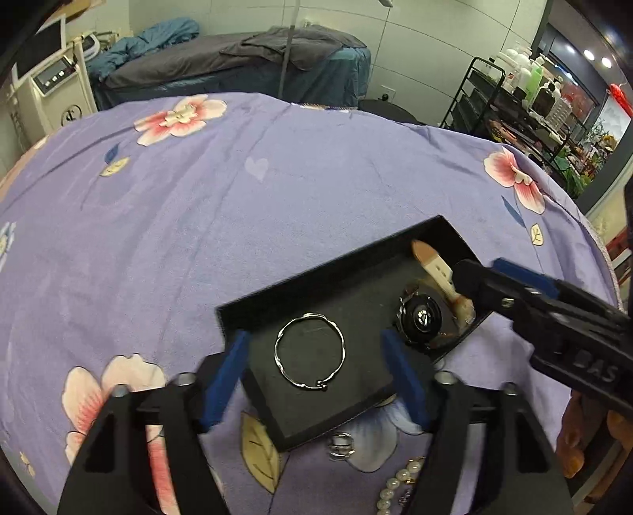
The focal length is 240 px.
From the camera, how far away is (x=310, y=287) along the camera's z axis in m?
0.173

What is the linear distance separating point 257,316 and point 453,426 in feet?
0.477

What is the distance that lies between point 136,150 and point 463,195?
0.464 m

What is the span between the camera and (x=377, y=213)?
0.238 m

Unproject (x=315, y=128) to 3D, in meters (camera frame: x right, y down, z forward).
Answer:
(-0.001, -0.200, 0.313)

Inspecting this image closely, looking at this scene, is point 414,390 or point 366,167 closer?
point 414,390

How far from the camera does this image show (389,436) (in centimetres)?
13.7

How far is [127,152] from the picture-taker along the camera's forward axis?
9.89 inches

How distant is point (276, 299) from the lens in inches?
6.41

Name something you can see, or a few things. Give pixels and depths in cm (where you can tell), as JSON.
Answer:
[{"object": "small silver ring", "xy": [341, 447]}, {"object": "silver bangle", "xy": [309, 351]}, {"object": "black tray", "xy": [257, 305], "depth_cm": 15.6}, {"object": "purple flowered bedspread", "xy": [277, 198], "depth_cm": 23.4}, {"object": "pearl bracelet", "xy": [400, 489]}]

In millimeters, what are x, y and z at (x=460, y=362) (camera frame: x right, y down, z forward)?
(121, 80, 167)

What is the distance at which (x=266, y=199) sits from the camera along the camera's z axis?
232mm

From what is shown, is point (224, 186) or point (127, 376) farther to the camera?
point (224, 186)

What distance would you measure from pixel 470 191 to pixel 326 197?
204mm

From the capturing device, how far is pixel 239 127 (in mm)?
295

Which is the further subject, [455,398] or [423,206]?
[423,206]

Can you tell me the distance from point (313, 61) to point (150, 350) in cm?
83.4

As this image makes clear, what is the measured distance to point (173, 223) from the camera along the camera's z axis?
8.03 inches
